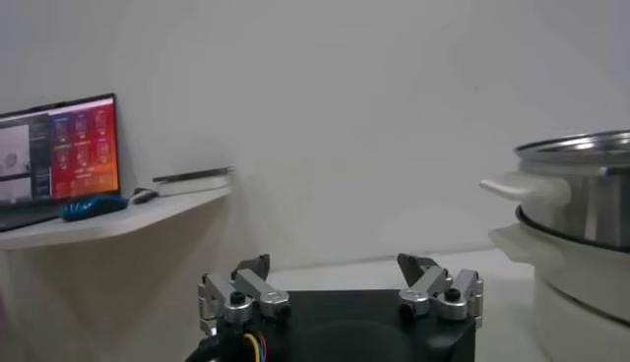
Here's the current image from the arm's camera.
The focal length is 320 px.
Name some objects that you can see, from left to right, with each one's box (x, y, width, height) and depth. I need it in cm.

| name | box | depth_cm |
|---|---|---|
| laptop | [0, 94, 120, 137] | 78.2 |
| blue computer mouse | [61, 195, 67, 26] | 50.0 |
| white book | [156, 176, 73, 20] | 65.7 |

